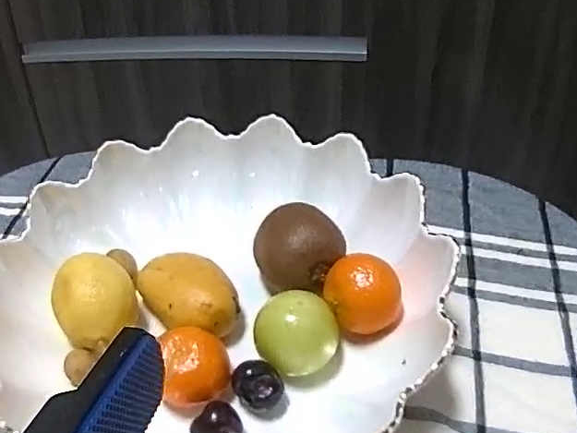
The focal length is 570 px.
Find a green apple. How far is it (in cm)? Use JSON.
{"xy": [295, 332], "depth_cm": 29.4}
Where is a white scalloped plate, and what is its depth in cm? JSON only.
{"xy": [197, 175], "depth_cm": 41.1}
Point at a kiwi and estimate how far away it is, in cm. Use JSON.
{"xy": [298, 246], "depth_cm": 33.7}
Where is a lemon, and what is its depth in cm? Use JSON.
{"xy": [92, 302], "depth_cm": 29.0}
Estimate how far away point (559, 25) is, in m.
0.811
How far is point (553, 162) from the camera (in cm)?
95.7
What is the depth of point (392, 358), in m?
0.309
